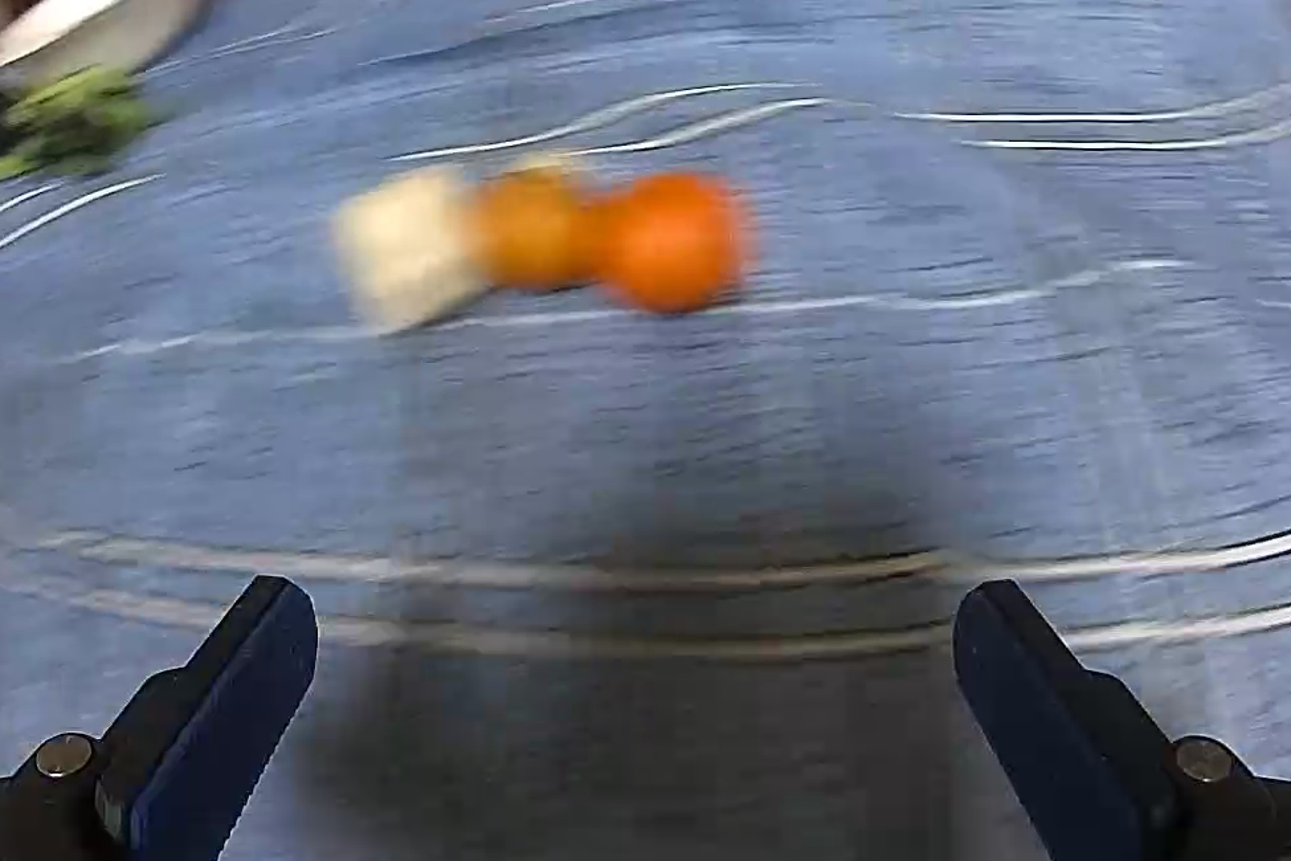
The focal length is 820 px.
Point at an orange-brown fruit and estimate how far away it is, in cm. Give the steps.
Location: (673, 233)
Opposite edges: (603, 243), (747, 243)
Size in pixels = 747 - 603 = 144 px
Actual size ≈ 3.3 cm
Distance = focal length * actual size / size in pixels = 820 * 3.3 / 144 = 18.8 cm
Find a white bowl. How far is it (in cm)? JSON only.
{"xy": [114, 19], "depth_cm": 34.6}
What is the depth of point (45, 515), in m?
0.187
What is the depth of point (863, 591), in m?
0.143
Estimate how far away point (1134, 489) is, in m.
0.142
